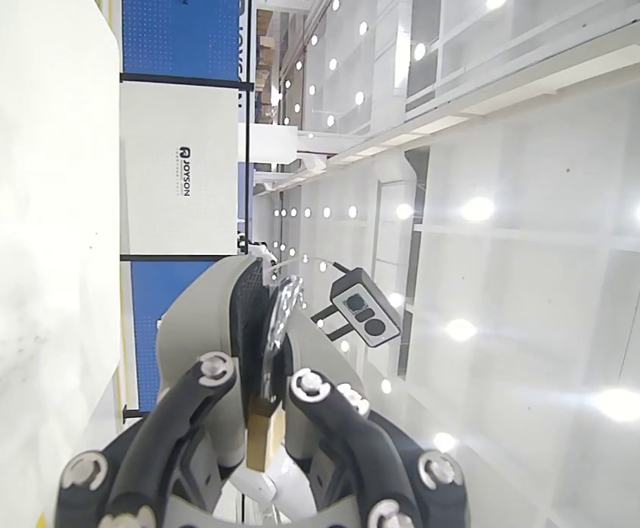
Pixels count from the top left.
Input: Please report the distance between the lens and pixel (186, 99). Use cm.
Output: 300.3
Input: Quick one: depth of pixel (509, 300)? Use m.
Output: 6.887
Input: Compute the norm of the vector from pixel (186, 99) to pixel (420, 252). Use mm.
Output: 6357
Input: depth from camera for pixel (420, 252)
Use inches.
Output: 327.5
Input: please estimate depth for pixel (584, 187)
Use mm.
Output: 5945
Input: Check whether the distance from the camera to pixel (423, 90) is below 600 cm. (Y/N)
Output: N
